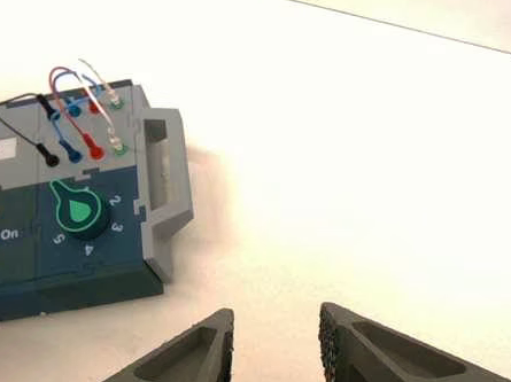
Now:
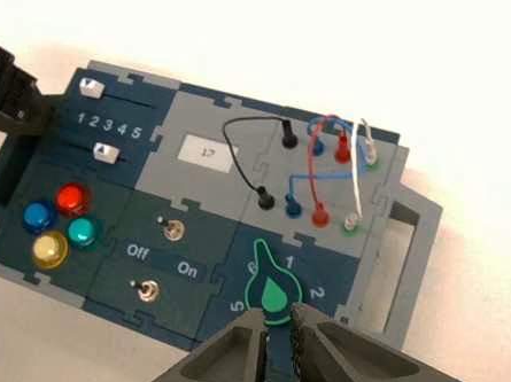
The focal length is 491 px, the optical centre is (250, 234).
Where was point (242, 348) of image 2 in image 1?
on the gripper
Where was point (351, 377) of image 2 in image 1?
on the gripper
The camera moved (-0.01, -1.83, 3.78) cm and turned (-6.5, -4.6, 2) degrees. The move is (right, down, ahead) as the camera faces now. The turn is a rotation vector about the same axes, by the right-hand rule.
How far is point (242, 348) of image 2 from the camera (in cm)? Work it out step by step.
Same point in image 1: it moves with the camera, so can't triangulate
Depth ≈ 10.5 cm
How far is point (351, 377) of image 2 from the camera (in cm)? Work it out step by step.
Same point in image 1: it moves with the camera, so can't triangulate
Depth ≈ 8.7 cm
